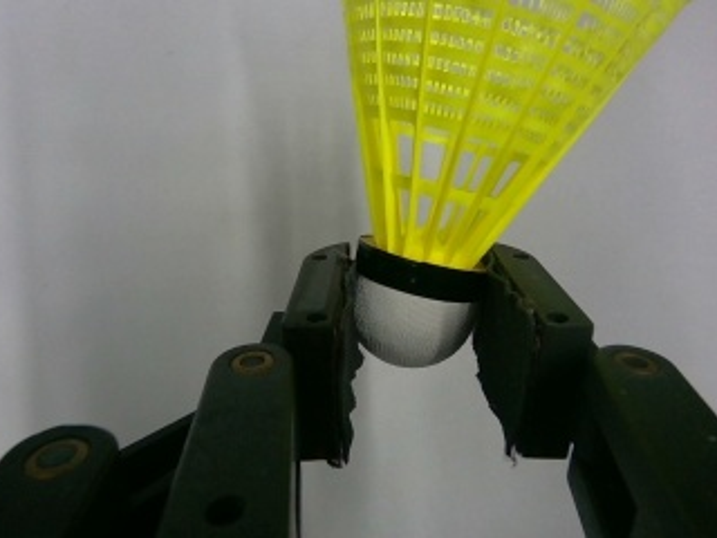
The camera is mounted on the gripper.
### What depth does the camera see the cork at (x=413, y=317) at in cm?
~9.3 cm

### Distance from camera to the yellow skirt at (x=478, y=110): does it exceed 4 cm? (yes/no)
yes

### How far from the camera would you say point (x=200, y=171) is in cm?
~17.5 cm

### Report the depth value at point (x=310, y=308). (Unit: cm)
~8.2 cm

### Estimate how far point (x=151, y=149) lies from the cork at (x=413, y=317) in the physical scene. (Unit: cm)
~12.8 cm

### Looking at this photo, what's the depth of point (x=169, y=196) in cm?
~17.5 cm

